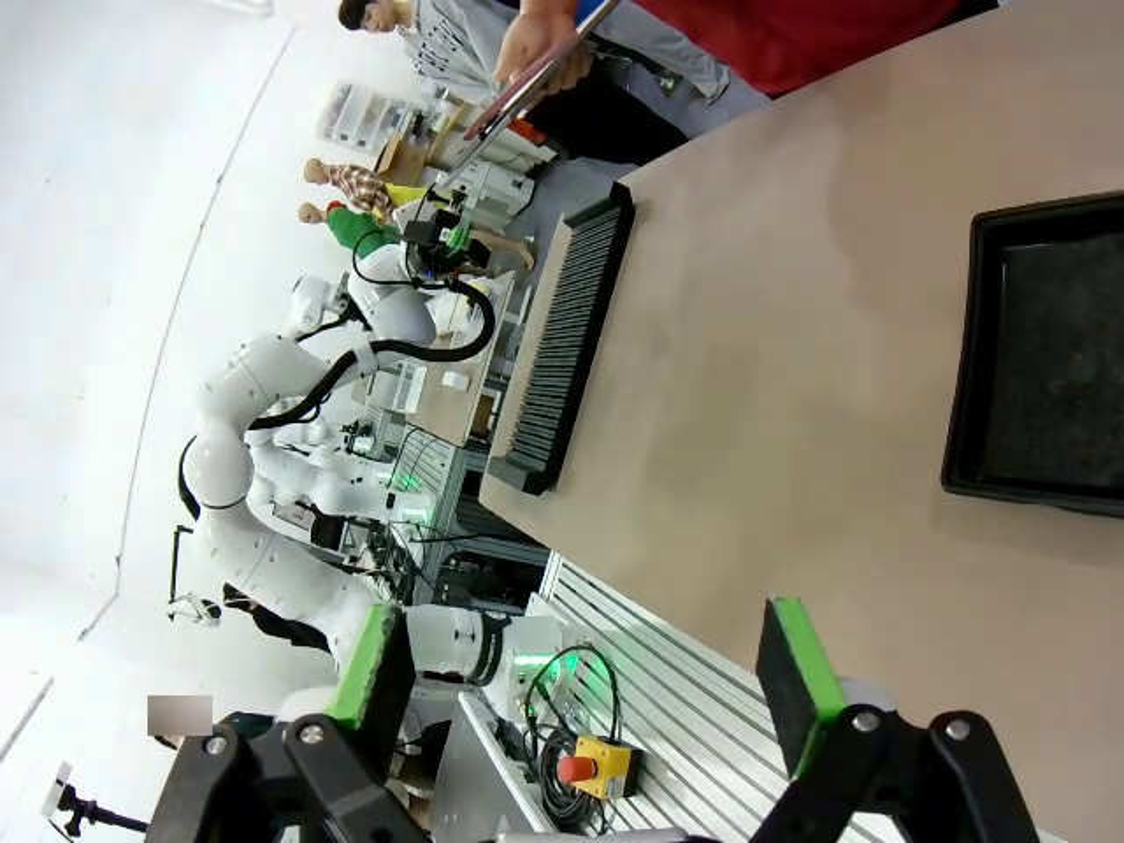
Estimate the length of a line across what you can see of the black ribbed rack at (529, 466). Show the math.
Real size ≈ 48.2 cm
Edge pixels: (517, 488), (614, 183)
Size in pixels = sqrt((614 - 517)^2 + (488 - 183)^2) = 320 px
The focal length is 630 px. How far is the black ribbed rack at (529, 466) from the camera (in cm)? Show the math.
Distance = focal length * real size / size in pixels = 630 * 48.2 / 320 = 94.9 cm
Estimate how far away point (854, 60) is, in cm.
58.5
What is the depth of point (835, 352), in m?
0.494
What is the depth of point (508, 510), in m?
1.051
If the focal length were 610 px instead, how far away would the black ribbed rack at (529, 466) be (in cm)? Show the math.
Distance = focal length * real size / size in pixels = 610 * 48.2 / 320 = 91.9 cm
